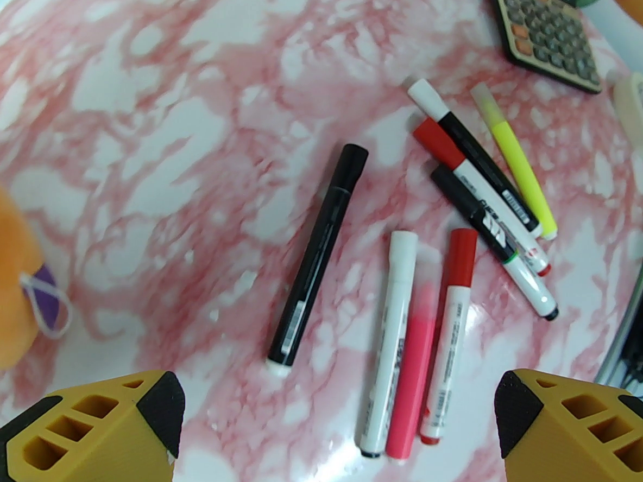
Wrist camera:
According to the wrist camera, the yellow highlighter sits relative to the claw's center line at 2 mm up.
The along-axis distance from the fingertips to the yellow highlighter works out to 175 mm.
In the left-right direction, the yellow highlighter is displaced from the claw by 149 mm to the right.
